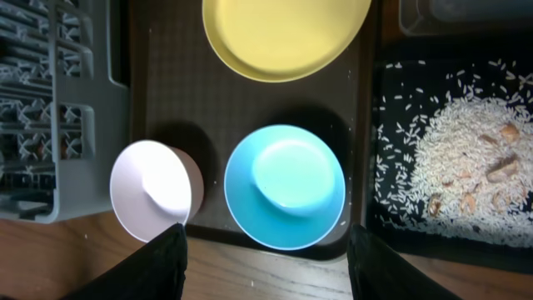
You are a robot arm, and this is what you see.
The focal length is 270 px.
distance from the brown tray seen at (201, 105) to the light blue bowl seen at (284, 177)?
The distance from the brown tray seen at (201, 105) to the light blue bowl seen at (284, 177) is 13.9 cm.

Test: the light blue bowl width greater than 5 cm? True or false?
True

The light blue bowl — depth?
The range from the camera to the light blue bowl is 30.1 cm.

